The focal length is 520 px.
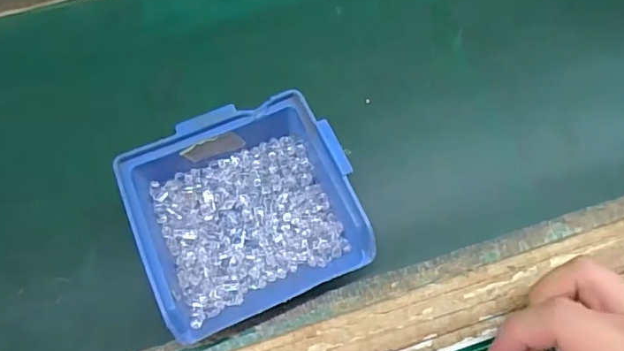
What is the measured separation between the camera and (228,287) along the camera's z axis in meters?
0.26

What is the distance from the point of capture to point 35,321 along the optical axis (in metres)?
0.27

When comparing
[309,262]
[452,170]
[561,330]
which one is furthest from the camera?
[452,170]

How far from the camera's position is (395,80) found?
0.32 m

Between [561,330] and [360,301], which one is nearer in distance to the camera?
[561,330]

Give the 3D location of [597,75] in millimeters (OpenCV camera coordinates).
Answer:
(178, -62, 323)

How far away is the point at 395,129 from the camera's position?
1.025 feet

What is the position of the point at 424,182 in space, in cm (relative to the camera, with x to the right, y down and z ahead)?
(6.5, 0.4, 30.2)

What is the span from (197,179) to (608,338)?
20.4 cm

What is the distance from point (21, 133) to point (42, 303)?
0.323 ft

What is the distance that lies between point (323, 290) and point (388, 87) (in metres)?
0.13

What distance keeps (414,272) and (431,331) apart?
3.1cm

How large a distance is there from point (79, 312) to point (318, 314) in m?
0.13

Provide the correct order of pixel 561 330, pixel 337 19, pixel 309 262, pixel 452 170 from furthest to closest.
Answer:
pixel 337 19 → pixel 452 170 → pixel 309 262 → pixel 561 330

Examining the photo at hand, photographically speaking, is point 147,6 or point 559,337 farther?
point 147,6

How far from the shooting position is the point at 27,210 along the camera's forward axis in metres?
0.29

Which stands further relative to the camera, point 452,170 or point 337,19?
point 337,19

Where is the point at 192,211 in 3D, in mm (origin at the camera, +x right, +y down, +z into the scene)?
(-64, 19, 279)

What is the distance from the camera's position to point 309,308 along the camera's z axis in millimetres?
273

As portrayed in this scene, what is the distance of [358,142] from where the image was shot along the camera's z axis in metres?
0.31

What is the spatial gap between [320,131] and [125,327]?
146 mm

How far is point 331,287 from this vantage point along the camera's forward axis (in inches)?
10.90

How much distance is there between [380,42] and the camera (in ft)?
1.09
